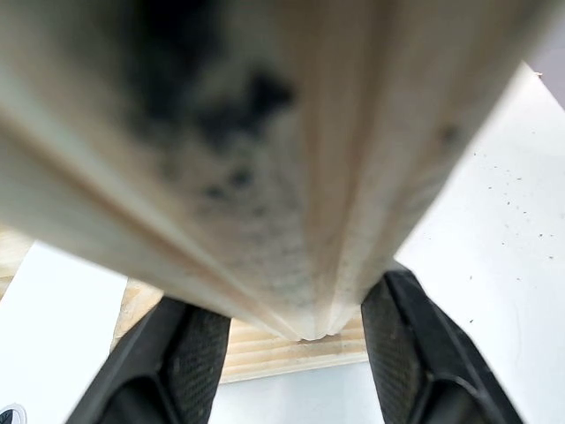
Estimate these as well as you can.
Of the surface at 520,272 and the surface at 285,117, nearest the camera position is the surface at 285,117.
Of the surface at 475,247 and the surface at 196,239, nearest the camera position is the surface at 196,239.
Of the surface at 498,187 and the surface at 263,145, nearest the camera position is the surface at 263,145.
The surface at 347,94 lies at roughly 4.1 cm from the camera.
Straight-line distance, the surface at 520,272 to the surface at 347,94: 22.4 cm.
